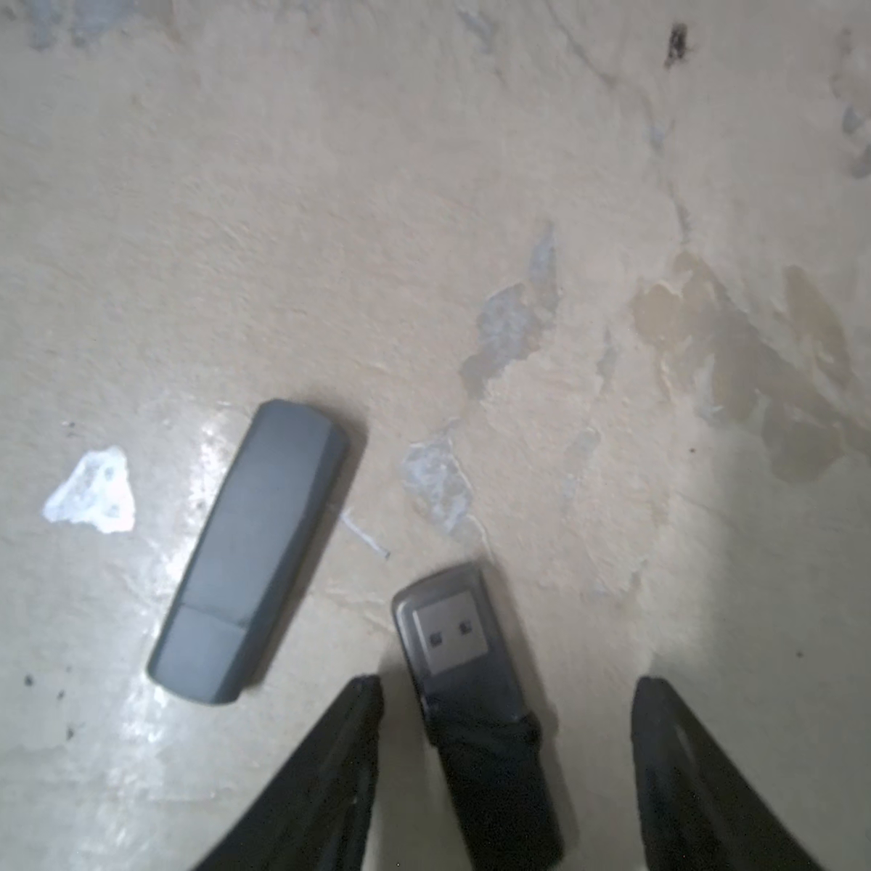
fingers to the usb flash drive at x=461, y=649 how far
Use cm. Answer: 1.5
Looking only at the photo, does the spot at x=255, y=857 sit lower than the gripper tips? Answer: yes
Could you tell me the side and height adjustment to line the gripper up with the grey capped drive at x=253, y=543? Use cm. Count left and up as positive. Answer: 5.1, 2.7
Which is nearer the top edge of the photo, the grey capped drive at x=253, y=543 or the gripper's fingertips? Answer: the grey capped drive at x=253, y=543
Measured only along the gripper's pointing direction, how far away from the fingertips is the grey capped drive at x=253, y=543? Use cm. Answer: 1.4
